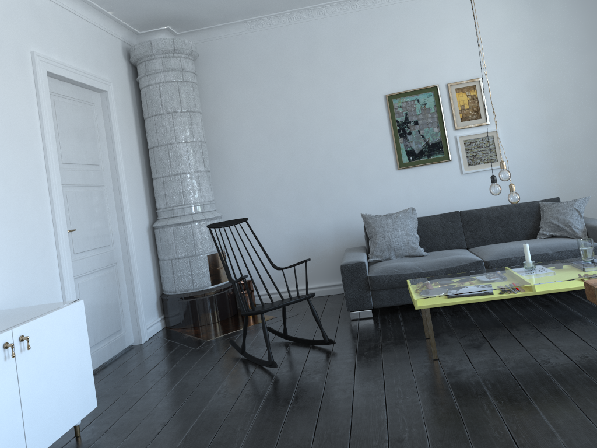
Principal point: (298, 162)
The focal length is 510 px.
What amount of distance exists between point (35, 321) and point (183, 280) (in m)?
2.54

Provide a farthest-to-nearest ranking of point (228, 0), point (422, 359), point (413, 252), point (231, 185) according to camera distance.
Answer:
point (231, 185)
point (228, 0)
point (413, 252)
point (422, 359)

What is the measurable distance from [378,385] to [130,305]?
8.82 feet

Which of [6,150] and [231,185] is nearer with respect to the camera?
[6,150]

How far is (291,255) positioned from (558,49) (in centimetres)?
352

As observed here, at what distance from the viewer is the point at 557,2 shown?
17.4ft

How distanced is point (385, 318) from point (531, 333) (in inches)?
48.2

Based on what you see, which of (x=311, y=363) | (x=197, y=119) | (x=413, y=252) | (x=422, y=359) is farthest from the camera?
(x=197, y=119)

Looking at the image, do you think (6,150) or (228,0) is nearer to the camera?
(6,150)

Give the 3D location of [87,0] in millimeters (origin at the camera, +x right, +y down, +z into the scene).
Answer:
(-1845, -1422, 4494)

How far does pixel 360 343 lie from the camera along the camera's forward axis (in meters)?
3.70

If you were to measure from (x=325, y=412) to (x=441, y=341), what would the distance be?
45.8 inches

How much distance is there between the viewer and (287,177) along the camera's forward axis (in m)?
5.63

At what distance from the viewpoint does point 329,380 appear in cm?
310

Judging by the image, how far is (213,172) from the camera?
18.9 feet

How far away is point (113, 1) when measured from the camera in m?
4.63

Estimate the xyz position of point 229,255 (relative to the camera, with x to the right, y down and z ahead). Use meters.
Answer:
(-0.76, 1.02, 5.69)

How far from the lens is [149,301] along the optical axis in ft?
16.4

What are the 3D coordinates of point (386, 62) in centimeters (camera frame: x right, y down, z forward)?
(94, -108, 553)

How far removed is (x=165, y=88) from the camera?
521 centimetres

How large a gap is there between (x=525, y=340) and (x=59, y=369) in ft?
9.01

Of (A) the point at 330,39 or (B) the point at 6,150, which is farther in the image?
(A) the point at 330,39

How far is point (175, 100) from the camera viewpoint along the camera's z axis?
522 cm
